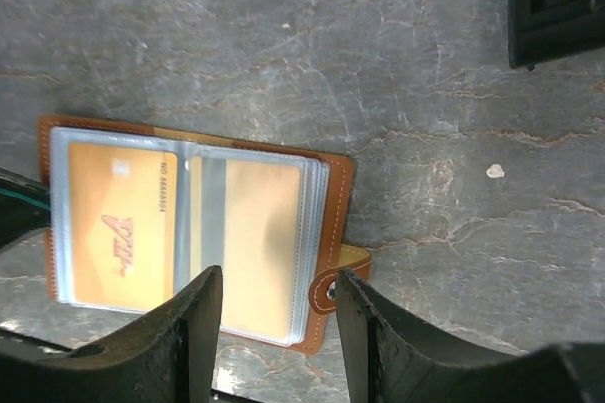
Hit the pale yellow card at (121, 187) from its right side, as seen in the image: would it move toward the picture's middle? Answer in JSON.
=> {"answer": "no"}
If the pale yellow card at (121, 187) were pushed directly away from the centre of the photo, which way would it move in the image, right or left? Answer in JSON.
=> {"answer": "left"}
